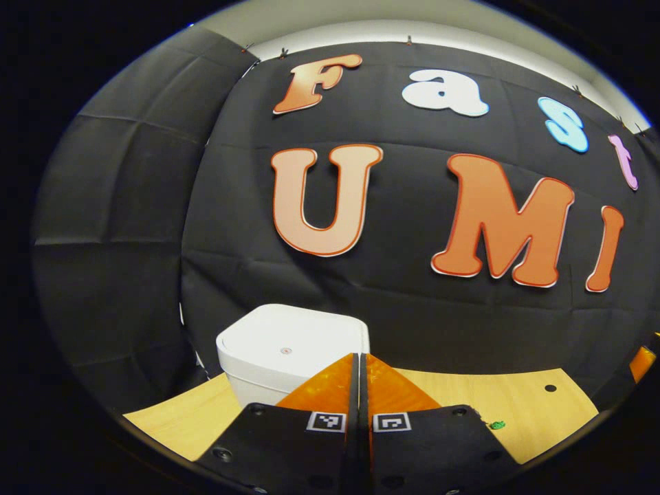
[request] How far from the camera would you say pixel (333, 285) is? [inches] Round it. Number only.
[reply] 25
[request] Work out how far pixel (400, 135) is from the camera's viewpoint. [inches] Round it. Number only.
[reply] 20
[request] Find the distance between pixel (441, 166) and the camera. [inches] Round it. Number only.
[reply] 19
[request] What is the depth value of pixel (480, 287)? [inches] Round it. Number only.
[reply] 19
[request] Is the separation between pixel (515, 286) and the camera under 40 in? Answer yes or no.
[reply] Yes.
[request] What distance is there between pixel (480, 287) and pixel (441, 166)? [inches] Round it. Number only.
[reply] 15
